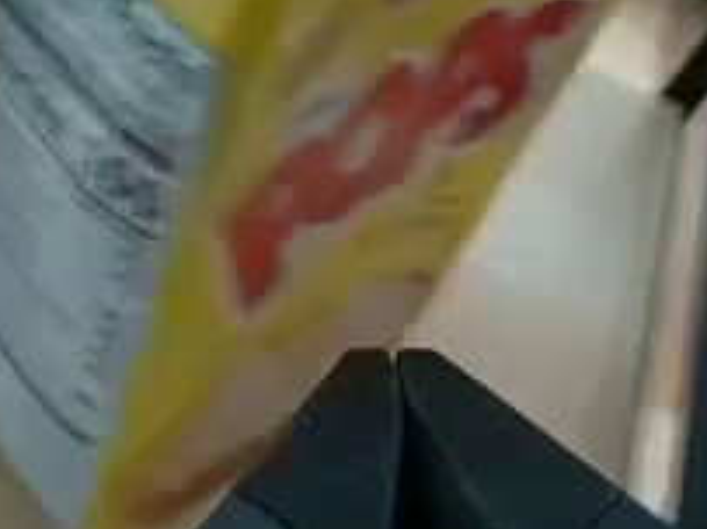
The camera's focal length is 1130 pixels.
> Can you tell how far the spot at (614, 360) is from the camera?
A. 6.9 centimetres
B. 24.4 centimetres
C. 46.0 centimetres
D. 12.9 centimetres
B
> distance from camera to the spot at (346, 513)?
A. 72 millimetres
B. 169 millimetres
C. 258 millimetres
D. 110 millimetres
A
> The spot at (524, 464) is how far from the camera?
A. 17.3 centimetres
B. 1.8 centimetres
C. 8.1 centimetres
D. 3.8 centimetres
C
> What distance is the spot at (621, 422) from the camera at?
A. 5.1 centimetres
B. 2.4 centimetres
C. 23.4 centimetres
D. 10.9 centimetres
C
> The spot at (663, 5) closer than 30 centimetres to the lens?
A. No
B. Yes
A
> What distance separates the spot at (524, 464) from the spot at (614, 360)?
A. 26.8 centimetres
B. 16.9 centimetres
B
